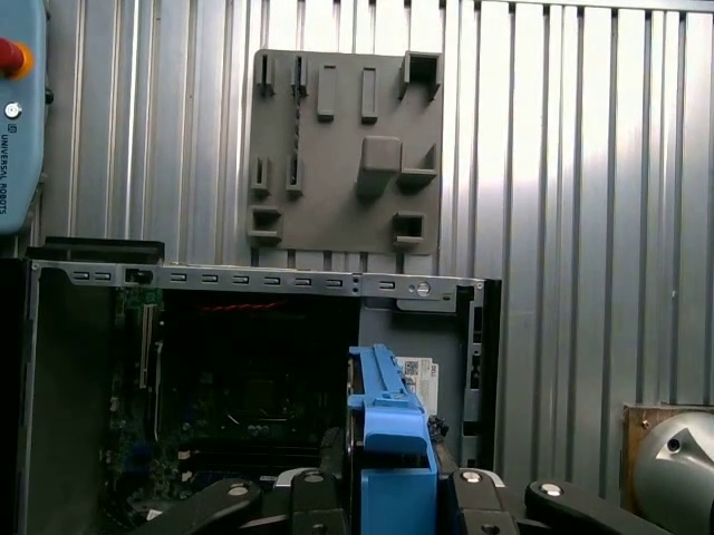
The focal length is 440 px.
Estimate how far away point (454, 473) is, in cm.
11.6
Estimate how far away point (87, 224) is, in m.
0.475
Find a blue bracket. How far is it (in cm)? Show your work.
Position in the image: (397, 495)
Edges: (363, 444), (429, 437)
Apparent span = sqrt((429 - 363)**2 + (444 - 437)**2) = 66 px
Actual span ~ 1.8 cm
Distance = focal length * actual span / apparent span = 440 * 1.8 / 66 = 12.0 cm
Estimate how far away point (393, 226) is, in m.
0.479
